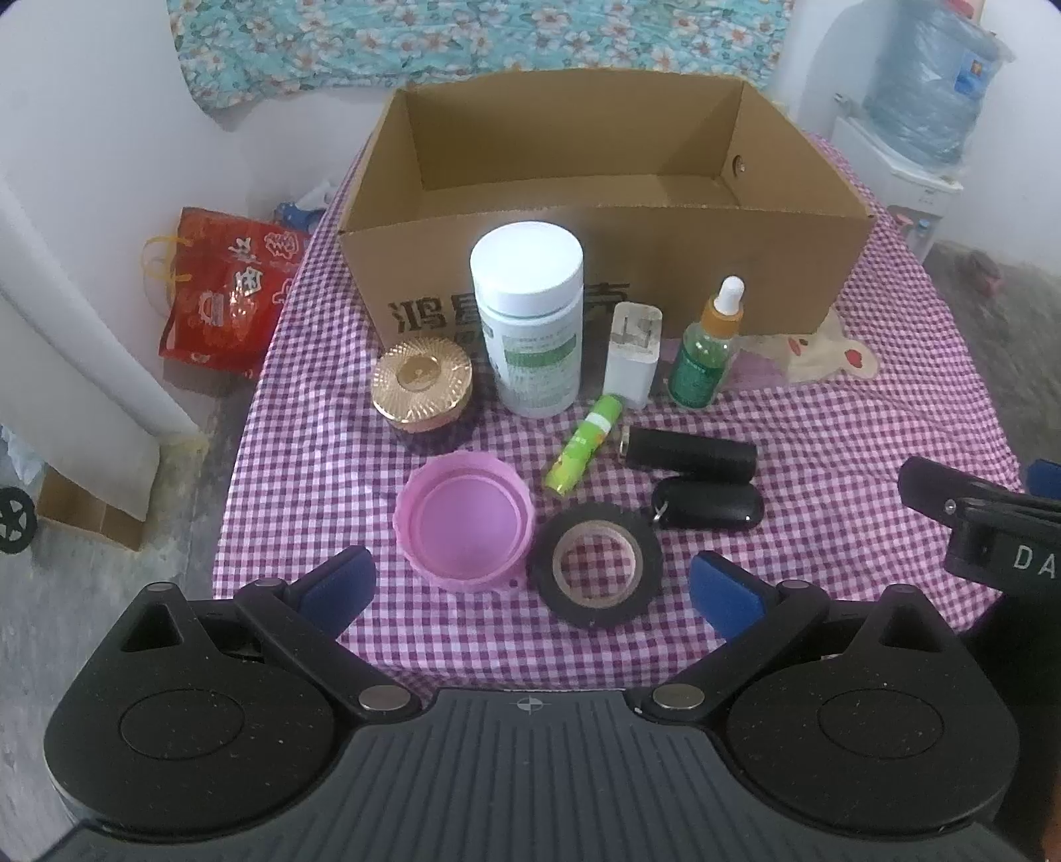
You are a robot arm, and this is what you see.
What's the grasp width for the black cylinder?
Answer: Just about 0.025 m.
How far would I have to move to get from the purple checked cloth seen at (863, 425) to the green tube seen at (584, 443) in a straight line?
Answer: Close to 0.210 m.
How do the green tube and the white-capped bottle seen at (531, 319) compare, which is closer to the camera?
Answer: The white-capped bottle is closer to the camera.
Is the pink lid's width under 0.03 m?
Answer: no
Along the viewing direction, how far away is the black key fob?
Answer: Its depth is about 0.270 m.
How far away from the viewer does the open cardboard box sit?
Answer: The camera is 0.281 m from the open cardboard box.
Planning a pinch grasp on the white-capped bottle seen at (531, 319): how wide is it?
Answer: Close to 0.053 m.
